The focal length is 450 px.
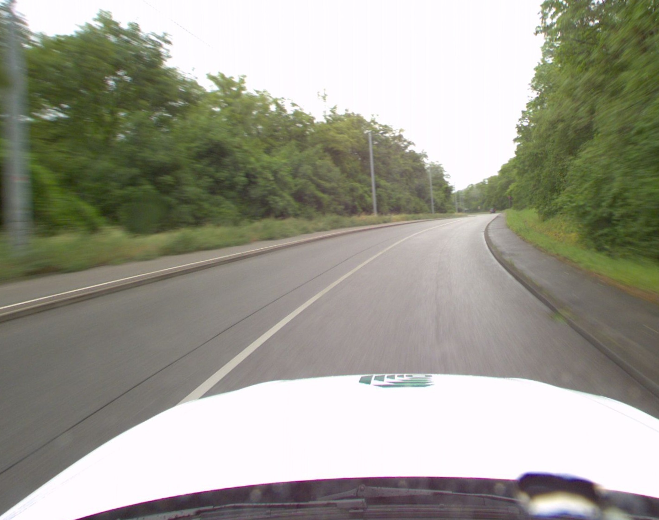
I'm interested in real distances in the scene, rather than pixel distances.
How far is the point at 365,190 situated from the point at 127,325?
145 feet

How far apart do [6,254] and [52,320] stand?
524 centimetres

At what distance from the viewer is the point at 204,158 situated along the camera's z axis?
25644mm

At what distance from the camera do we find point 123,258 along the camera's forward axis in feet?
44.1

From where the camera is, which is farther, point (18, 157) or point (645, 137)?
point (18, 157)

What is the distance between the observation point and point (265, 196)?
1073 inches

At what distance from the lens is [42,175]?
45.8ft

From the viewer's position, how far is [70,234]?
1637cm

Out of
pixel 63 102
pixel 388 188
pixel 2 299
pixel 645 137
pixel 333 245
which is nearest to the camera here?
pixel 2 299

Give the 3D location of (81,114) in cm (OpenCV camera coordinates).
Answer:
(-1088, -649, 2100)

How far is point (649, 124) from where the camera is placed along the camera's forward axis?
896 cm

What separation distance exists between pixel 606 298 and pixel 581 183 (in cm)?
676

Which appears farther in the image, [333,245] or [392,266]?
[333,245]

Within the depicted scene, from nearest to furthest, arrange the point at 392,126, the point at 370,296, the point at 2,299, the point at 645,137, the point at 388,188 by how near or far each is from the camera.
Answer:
1. the point at 370,296
2. the point at 2,299
3. the point at 645,137
4. the point at 388,188
5. the point at 392,126

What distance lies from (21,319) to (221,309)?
2619 mm

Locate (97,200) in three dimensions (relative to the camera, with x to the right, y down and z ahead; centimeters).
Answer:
(-994, -269, 2096)

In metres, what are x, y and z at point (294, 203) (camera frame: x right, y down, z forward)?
(-2.26, -4.01, 31.77)

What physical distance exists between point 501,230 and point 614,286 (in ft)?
53.2

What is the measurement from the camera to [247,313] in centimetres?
679

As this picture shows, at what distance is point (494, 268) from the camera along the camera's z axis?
410 inches

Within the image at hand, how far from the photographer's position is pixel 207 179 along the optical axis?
25.6 metres

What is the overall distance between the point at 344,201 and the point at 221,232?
23759mm

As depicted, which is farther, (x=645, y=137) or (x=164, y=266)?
(x=164, y=266)
